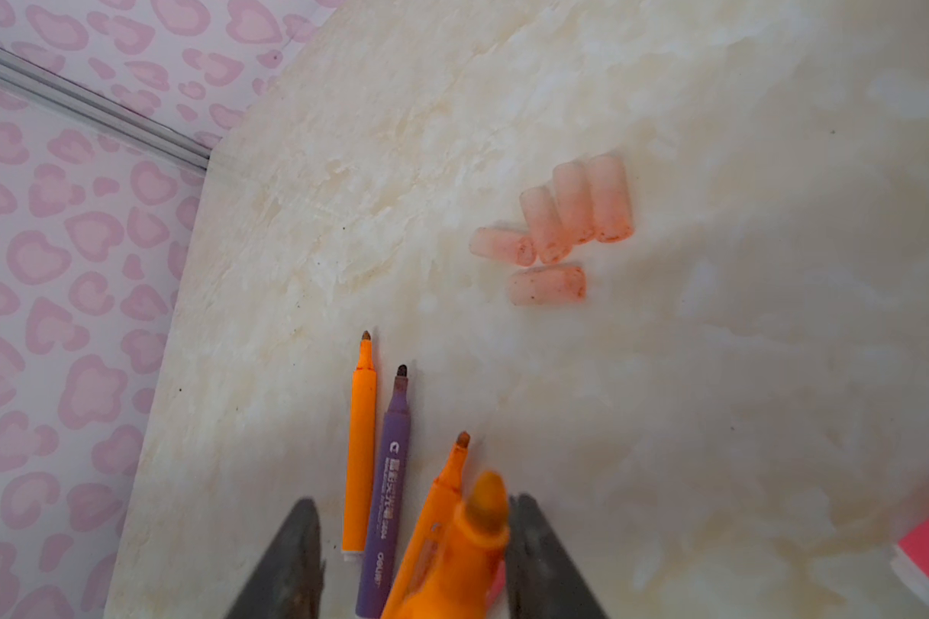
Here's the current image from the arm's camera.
If the image is revealed gradually from the bottom up, which of the orange pen at (364, 379) or the purple pen at (379, 551) appears first? The purple pen.
Scanning this photo from top to bottom, which do you reach first, the purple pen at (379, 551) or the orange pen at (364, 379)? The orange pen.
